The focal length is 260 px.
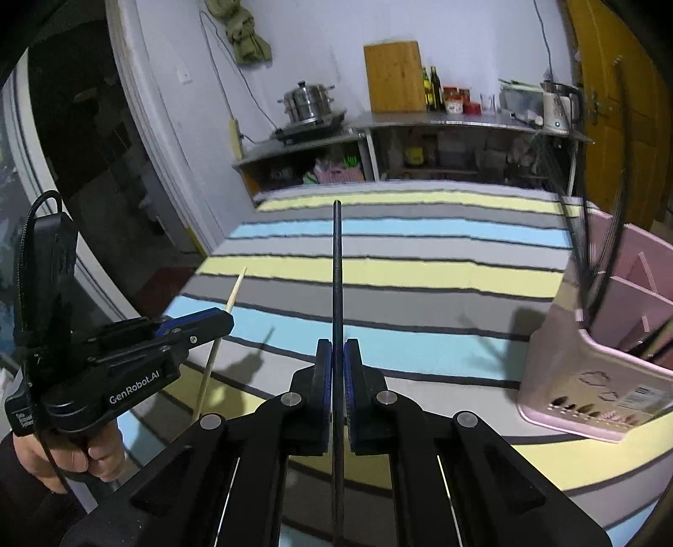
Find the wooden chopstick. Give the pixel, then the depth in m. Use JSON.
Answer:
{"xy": [234, 295], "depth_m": 0.227}

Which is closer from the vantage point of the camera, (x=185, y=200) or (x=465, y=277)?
(x=465, y=277)

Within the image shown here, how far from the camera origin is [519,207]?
348mm

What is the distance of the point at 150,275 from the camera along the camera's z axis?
195.8cm

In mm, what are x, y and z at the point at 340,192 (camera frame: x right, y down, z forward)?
(13, -186, 516)

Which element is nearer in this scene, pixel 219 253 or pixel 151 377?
pixel 151 377

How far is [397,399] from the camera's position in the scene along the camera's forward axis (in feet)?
0.251

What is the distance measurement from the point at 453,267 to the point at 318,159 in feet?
3.707

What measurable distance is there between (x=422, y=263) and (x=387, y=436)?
0.267 metres

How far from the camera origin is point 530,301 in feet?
0.730

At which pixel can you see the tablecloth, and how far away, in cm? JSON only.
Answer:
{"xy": [421, 269], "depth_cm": 29.9}

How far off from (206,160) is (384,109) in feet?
3.248

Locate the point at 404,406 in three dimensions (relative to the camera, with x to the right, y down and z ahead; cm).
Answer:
(2.2, 3.9, 7.4)

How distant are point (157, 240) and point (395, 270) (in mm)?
3145

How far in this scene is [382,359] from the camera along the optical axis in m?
0.229

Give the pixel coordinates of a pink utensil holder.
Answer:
(610, 370)

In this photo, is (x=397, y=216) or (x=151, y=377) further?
(x=397, y=216)

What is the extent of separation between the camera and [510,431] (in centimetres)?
14.4

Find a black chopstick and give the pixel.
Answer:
[337, 261]

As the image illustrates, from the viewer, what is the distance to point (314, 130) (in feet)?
3.455

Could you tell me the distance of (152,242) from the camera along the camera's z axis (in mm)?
2527
